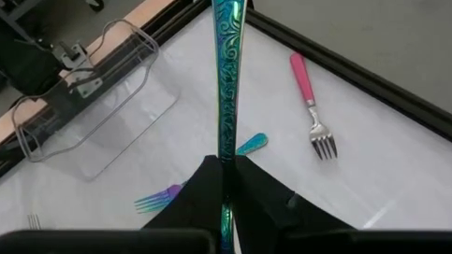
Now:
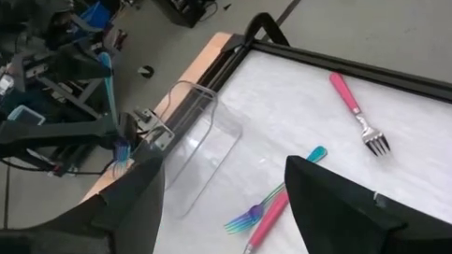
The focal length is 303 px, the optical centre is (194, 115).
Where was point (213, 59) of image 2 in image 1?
[167, 4]
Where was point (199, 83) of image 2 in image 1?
[144, 29]
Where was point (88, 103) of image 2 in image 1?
[20, 22]
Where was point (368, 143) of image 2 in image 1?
[314, 142]
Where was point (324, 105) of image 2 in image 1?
[276, 87]
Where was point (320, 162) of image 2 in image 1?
[256, 152]
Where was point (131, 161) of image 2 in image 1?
[43, 103]
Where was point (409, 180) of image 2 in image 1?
[346, 192]
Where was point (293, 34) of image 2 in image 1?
[258, 2]
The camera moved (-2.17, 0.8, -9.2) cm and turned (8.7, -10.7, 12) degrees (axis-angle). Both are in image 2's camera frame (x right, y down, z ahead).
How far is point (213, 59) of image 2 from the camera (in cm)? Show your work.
In image 1: (167, 4)
Lens distortion: small
Without the rotation = (167, 4) rotated by (-8.7, 10.7, -12) degrees = (207, 56)
Shift in x = 207 − 213 = -6 px, too small to triangulate
Estimated depth ≈ 80.4 cm
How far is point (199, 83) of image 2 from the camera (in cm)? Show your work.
In image 1: (144, 29)
Lens distortion: small
Without the rotation = (144, 29) rotated by (-8.7, 10.7, -12) degrees = (190, 84)
Shift in x = 190 − 199 = -9 px, too small to triangulate
Estimated depth ≈ 76.7 cm
